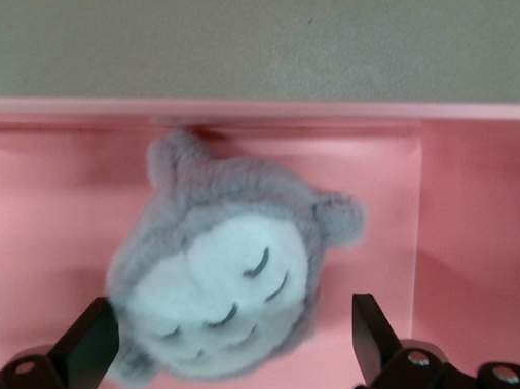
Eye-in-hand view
If the robot picked up the pink bin seen at (472, 256), which horizontal direction would it need to carry it to reach the small grey plush toy?
[a] left
[b] right
=> [a] left
Gripper should back off from the pink bin seen at (472, 256). Down or up in the image?
[a] up
[b] down
=> [b] down
